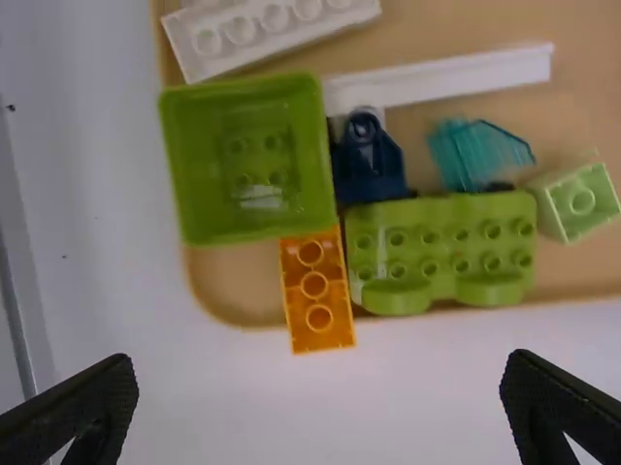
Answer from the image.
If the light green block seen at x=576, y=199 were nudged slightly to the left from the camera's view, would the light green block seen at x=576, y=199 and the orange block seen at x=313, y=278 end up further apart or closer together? Closer together
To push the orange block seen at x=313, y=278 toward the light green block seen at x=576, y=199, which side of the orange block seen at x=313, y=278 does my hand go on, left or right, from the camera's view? Left
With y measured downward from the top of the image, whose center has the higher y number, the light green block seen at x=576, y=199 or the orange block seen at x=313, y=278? The orange block
